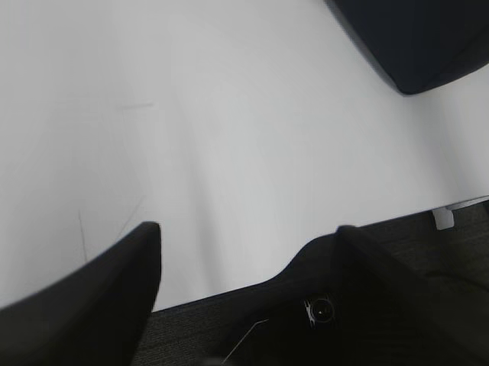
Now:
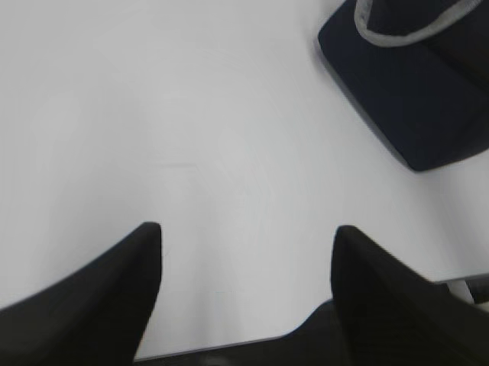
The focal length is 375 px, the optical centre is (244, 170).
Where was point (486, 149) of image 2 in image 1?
[481, 64]
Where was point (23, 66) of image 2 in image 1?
out of view
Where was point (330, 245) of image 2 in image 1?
[314, 185]
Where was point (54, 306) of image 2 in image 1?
on the gripper
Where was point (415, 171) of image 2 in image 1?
[404, 95]
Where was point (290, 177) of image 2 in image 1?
[269, 111]
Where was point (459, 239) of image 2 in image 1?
[447, 167]
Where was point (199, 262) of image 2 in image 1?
[176, 215]
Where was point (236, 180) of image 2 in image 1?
[209, 119]
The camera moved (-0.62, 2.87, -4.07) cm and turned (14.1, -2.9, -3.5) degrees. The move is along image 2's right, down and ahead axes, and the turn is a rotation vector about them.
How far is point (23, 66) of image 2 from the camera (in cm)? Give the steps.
Match in image 1: out of view, so can't triangulate
Estimated depth ≈ 44.9 cm
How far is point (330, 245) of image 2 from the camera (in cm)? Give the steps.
Match in image 1: (314, 185)
Lens distortion: small
Without the rotation = (314, 185) rotated by (-14.1, 2.9, 3.5) degrees = (333, 286)
Disparity in y = 286 - 245 = 41 px
Pixels from centre = 286 - 170 = 116 px
Depth = (focal length · move down - pixels from centre · move ahead) / disparity = (375 · 2.87 - 116 · (-4.07)) / 41 = (1076.25 - (-472.12)) / 41 = 1548.37 / 41 = 37.8 cm
